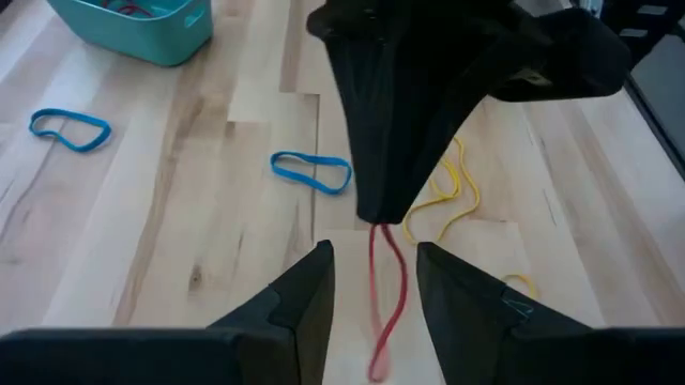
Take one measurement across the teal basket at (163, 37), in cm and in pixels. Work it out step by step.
Actual span ≈ 13.7 cm
Edges: (74, 33), (212, 33)
Apparent span = 212 - 74 = 138 px
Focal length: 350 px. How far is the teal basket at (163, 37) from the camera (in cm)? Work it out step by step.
Depth = focal length · actual span / apparent span = 350 · 13.7 / 138 = 34.7 cm
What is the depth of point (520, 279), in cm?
27.0
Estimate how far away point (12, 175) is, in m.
0.28
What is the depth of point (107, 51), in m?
0.37
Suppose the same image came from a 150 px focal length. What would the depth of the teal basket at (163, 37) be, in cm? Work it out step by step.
Depth = focal length · actual span / apparent span = 150 · 13.7 / 138 = 14.9 cm
